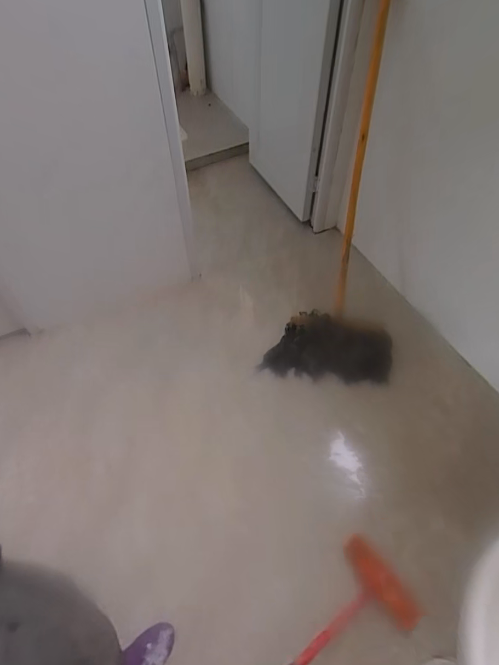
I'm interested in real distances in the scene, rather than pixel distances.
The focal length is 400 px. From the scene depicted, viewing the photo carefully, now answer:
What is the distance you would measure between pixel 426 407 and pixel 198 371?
0.818 m

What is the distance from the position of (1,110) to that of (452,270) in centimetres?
164.7

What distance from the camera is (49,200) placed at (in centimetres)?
131.8

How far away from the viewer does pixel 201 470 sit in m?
1.341

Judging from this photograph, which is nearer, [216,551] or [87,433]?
[216,551]

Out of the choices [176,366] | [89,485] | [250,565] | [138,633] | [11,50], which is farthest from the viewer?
[176,366]

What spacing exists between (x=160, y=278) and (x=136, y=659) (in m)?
1.274

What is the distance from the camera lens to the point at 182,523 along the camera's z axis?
1236mm

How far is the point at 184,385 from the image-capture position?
1502 millimetres

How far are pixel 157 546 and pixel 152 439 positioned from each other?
0.353 m

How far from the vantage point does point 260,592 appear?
109.9 centimetres

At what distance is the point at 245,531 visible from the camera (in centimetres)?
122.0

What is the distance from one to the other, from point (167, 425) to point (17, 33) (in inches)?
44.48

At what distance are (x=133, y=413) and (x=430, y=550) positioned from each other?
3.347 ft

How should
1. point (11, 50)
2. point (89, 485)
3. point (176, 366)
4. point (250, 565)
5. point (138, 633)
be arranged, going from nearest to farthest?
point (11, 50), point (138, 633), point (250, 565), point (89, 485), point (176, 366)

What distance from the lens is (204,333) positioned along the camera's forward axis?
1.607 m

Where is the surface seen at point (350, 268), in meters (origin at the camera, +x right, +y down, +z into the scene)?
(0.397, -0.243, 1.681)

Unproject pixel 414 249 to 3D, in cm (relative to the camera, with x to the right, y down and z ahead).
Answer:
(66.9, -32.6, 174.7)

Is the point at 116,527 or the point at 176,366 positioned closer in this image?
the point at 116,527

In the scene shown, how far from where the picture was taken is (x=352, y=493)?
4.020 ft

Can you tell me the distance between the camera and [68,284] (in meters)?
1.532

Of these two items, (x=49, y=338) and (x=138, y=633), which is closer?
(x=138, y=633)

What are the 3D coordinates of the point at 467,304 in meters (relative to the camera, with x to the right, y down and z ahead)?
(0.906, -0.103, 1.785)
